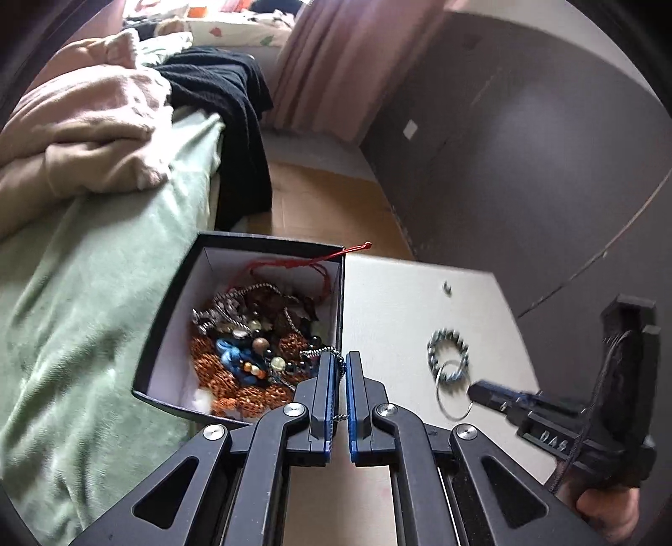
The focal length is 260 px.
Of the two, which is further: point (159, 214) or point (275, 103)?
point (275, 103)

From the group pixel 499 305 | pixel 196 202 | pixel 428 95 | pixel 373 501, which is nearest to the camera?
pixel 373 501

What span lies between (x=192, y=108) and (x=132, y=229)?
1.081ft

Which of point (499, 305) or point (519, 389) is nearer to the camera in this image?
point (519, 389)

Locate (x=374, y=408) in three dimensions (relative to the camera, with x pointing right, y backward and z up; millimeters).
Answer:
(12, -78, -38)

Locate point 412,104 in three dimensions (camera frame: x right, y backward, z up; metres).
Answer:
(0.389, -1.049, 0.975)

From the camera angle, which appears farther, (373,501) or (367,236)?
(367,236)

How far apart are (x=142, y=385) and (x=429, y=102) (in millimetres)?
1391

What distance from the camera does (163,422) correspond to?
13.1 centimetres

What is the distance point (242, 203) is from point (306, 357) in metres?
0.73

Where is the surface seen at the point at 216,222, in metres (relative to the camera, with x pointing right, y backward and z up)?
(-0.367, -0.705, 0.209)

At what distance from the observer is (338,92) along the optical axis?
1.13 m

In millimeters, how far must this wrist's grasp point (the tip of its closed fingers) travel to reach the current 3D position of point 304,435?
62

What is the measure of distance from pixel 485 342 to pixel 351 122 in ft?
4.88

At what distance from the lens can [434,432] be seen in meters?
0.07

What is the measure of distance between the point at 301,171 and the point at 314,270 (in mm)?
1131

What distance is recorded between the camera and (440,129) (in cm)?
90.8

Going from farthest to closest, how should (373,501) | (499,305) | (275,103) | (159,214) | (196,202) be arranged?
(275,103) > (499,305) > (196,202) > (159,214) > (373,501)

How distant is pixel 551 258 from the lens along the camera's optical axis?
0.54 m

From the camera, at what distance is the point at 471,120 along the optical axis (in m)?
0.75

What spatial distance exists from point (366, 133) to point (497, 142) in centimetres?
97.7

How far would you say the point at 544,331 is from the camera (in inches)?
21.64

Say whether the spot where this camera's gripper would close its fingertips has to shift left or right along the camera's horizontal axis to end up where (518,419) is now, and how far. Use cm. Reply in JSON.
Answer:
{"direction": "right", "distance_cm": 12.2}

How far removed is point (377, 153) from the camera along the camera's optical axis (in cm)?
135.3

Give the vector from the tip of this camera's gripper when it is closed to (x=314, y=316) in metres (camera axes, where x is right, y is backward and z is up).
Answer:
(-0.016, -0.051, 0.018)

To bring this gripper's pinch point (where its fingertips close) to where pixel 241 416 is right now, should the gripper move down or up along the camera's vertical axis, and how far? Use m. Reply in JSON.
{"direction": "down", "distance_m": 0.038}

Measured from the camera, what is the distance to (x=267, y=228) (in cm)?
86.1
